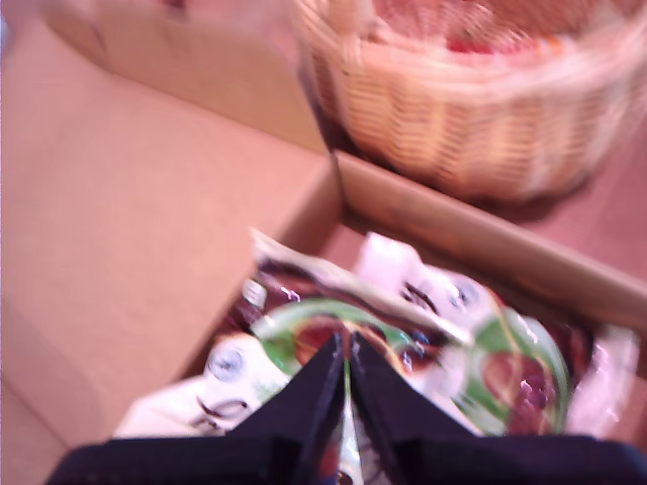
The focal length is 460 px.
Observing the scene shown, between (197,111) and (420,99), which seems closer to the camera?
(420,99)

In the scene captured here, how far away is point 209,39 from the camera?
0.752ft

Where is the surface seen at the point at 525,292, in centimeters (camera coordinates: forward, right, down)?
(24.6, 10.4, 2.4)

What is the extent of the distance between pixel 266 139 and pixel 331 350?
169mm

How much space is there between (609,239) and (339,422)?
220 mm

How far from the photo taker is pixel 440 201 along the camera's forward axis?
229mm

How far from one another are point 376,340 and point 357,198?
10.0cm

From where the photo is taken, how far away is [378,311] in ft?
0.690

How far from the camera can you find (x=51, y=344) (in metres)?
0.233

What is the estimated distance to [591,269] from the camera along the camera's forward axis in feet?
0.648

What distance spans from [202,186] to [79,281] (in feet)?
0.269

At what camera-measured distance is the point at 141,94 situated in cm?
29.5

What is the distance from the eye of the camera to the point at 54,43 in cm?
32.8

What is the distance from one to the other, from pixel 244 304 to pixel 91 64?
22.1 cm

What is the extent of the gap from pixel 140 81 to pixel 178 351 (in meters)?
0.182

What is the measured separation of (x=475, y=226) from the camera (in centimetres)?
22.5

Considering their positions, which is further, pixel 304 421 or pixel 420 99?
pixel 420 99

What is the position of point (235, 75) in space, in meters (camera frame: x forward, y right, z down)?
(0.240, -0.050, -0.090)

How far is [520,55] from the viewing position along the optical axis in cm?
18.2

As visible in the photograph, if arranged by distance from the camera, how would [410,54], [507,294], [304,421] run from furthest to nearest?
[507,294]
[410,54]
[304,421]

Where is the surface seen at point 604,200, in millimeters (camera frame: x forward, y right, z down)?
(271, 161, -28)

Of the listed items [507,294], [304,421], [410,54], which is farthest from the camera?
[507,294]
